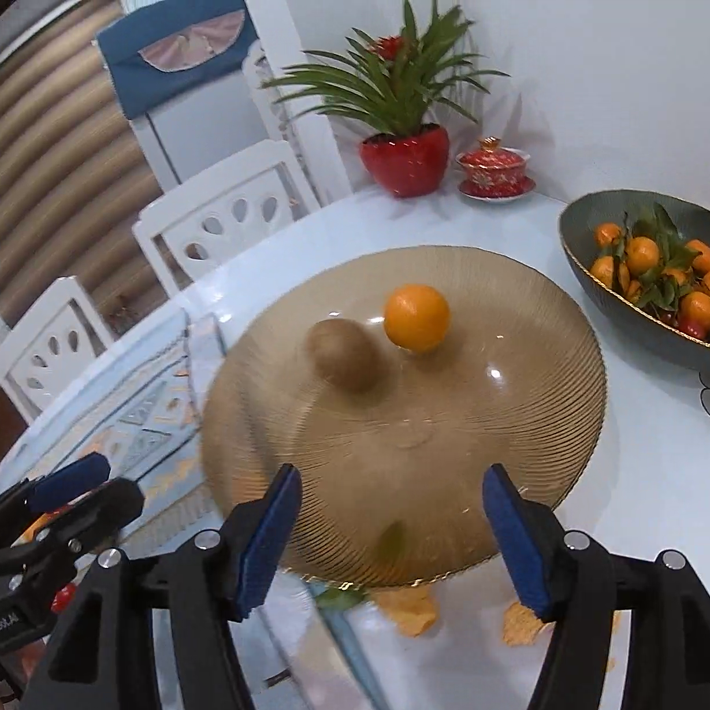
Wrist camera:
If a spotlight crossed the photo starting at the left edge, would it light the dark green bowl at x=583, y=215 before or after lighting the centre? after
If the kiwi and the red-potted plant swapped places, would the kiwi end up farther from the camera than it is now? yes
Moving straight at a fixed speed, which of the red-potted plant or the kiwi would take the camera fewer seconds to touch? the kiwi
